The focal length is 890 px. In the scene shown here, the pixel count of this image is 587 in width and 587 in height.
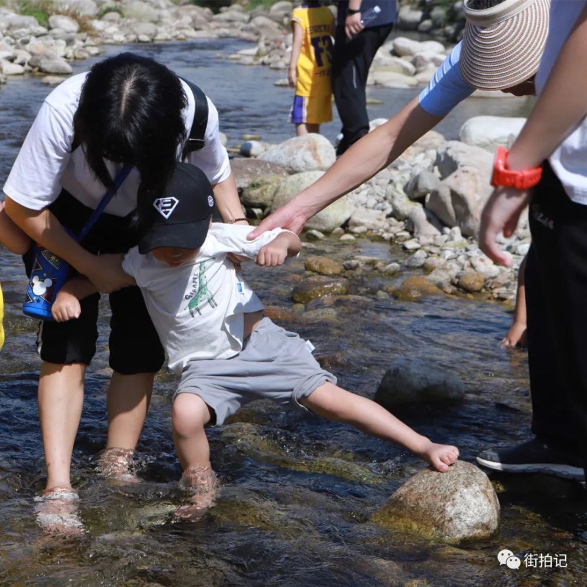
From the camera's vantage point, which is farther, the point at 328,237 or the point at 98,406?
the point at 328,237

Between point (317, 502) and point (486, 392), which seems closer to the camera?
point (317, 502)

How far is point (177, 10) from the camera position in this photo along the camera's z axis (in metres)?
33.7

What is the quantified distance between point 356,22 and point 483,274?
9.04 feet

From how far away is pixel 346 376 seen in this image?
4500 mm

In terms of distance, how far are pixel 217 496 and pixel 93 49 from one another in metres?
20.5

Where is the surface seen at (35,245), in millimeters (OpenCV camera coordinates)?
(-868, -162, 3006)

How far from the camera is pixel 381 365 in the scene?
4688mm

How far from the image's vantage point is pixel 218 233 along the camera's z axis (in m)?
3.08

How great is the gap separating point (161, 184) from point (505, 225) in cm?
115

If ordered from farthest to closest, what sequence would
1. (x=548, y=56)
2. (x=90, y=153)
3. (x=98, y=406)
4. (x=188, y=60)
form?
1. (x=188, y=60)
2. (x=98, y=406)
3. (x=90, y=153)
4. (x=548, y=56)

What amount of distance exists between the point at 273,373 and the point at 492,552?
0.94 m

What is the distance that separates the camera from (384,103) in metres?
15.7

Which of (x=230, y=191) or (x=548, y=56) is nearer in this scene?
(x=548, y=56)

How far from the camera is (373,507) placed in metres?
3.21

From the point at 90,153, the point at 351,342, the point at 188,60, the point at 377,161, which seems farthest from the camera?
the point at 188,60

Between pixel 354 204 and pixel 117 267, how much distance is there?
514 centimetres

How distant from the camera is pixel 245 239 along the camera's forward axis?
3043 millimetres

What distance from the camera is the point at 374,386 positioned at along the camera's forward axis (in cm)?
438

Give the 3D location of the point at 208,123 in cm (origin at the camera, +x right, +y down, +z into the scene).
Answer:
(-28, -56, 292)

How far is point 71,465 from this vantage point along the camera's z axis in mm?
3402

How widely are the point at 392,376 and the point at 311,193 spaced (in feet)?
4.25

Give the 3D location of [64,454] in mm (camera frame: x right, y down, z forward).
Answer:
(-788, 555, 3080)
